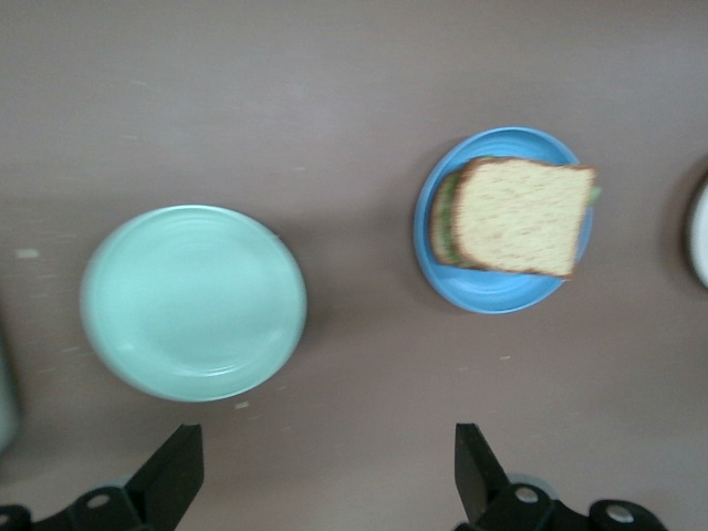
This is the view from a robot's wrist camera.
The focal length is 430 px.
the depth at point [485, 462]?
12.0 cm

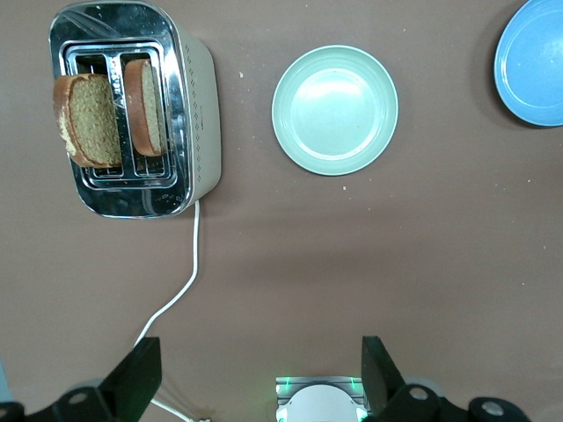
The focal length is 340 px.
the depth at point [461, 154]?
56.8 cm

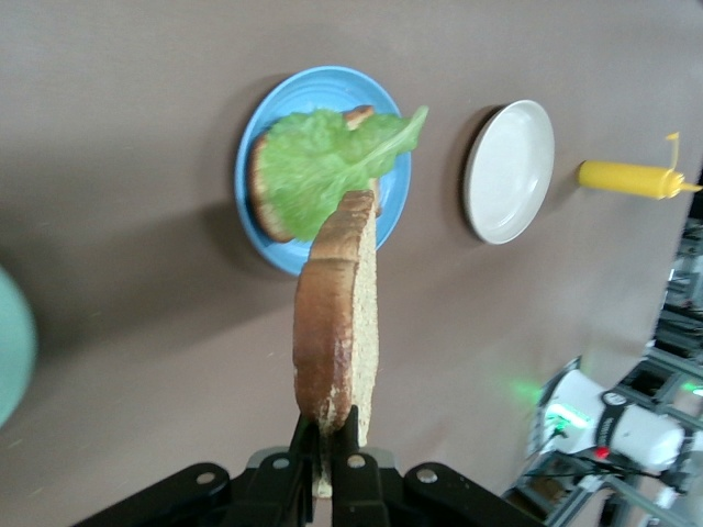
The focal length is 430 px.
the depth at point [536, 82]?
62.3 cm

